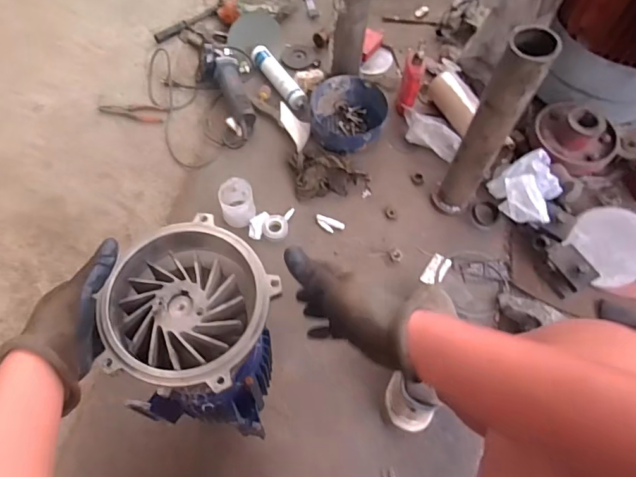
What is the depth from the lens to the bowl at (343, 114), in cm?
119.1
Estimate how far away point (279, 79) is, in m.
1.27
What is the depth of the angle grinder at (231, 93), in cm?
125.5
